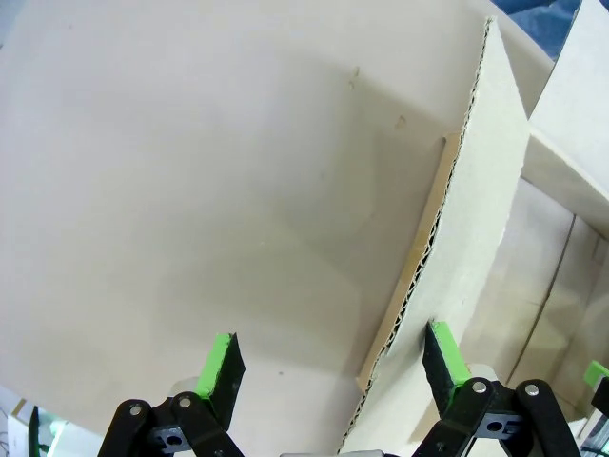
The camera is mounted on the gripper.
1. distance from camera to the spot at pixel (535, 368)? No need to be exact.
approx. 39 cm
2. distance from camera to the spot at pixel (41, 203)? No need to be exact.
approx. 23 cm
3. distance from camera to the spot at pixel (105, 85)? No need to be exact.
approx. 23 cm
4. distance from camera to the spot at pixel (309, 99)? No need to be exact.
approx. 26 cm
5. distance from camera to the spot at pixel (290, 145)? No need to be exact.
approx. 27 cm
